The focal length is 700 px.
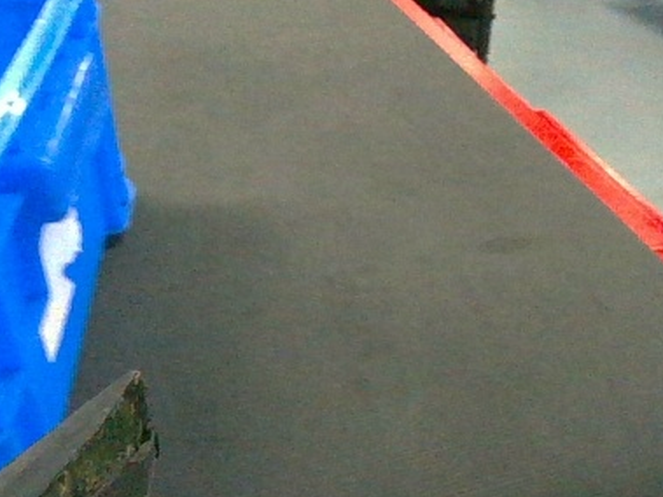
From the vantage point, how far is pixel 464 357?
0.40 meters

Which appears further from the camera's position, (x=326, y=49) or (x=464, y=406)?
(x=326, y=49)

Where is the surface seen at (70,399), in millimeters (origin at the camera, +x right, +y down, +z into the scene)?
(-131, 77, 366)

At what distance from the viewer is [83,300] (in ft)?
1.34

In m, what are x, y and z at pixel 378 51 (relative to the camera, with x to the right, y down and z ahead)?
(0.056, -0.227, 0.805)

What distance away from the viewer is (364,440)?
0.36 meters

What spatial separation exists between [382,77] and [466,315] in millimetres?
383

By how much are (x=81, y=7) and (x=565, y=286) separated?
33.3cm

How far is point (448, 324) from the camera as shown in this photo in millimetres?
425

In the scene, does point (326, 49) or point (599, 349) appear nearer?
point (599, 349)

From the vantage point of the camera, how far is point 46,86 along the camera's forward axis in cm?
30.6

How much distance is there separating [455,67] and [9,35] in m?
0.48

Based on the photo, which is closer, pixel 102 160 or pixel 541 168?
pixel 102 160

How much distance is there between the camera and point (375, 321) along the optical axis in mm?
426

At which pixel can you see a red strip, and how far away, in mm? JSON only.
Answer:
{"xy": [609, 196], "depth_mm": 562}

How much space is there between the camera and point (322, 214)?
1.699 feet

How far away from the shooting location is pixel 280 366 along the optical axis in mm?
395

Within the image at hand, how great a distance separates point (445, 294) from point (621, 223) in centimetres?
17.1
